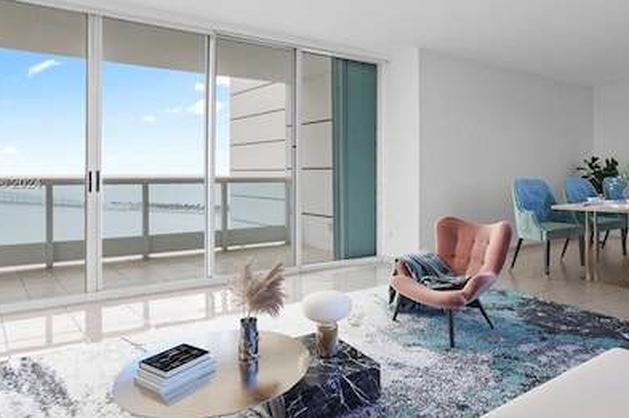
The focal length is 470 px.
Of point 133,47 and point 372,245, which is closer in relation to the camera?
point 133,47

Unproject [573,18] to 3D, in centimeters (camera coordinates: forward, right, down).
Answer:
(432, 254, -186)

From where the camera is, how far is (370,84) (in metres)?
5.97

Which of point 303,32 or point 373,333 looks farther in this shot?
point 303,32

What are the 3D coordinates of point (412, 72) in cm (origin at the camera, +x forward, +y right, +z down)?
(562, 121, -168)

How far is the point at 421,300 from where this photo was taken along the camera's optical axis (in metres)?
3.18

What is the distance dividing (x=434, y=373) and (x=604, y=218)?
4.12m

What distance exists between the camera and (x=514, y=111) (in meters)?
6.65

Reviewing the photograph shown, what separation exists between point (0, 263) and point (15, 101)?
1.47 metres

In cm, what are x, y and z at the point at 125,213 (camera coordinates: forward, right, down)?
(518, -199, 4)

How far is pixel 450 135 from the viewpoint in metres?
5.89

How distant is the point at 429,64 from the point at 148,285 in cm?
404

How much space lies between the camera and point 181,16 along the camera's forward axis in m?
4.53

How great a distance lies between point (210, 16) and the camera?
4568 millimetres

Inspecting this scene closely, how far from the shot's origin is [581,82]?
7.32m

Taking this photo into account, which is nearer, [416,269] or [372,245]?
[416,269]

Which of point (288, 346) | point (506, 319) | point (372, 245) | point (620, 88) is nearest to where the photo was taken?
point (288, 346)

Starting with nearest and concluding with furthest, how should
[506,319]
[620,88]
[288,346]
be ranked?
[288,346] < [506,319] < [620,88]

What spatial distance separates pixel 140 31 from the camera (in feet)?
15.1

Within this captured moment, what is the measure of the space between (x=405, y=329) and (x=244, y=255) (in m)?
2.84

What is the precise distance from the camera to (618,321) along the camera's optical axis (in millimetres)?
3378

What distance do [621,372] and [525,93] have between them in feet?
19.7

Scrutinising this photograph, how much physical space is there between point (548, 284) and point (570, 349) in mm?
1792
